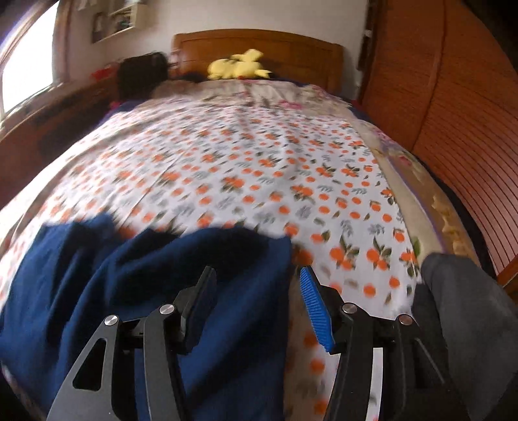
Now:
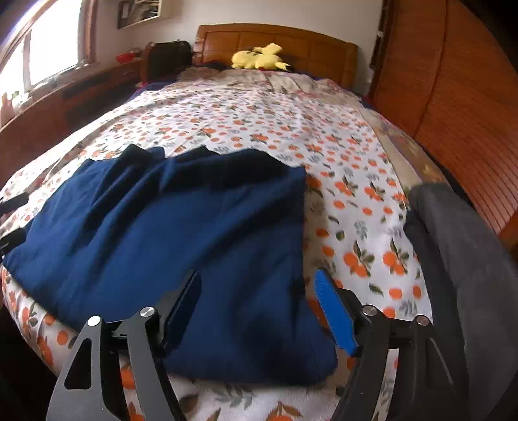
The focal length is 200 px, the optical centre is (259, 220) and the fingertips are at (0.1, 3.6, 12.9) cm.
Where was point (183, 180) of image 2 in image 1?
[130, 293]
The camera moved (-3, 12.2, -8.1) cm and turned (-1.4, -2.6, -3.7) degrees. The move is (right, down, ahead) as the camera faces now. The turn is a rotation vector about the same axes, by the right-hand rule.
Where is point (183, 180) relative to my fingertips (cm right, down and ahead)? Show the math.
In image 1: (130, 293)
Lens distortion: too large to triangulate
Depth ≈ 26.3 cm
Right of the camera ≈ -10.6 cm
Down from the camera ≈ -5.7 cm
Offset = (right, down, depth) - fingertips = (-10.6, -5.7, 26.3) - (0.1, 3.6, 12.9) = (-10.7, -9.3, 13.4) cm
If I closed now, would that point be between the fingertips? no
